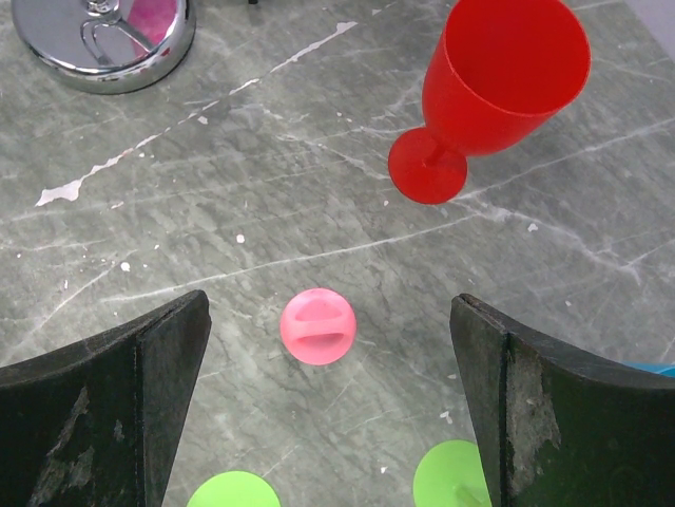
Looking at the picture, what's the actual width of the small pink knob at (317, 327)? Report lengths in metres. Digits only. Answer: 0.041
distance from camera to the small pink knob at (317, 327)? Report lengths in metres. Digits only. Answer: 0.217
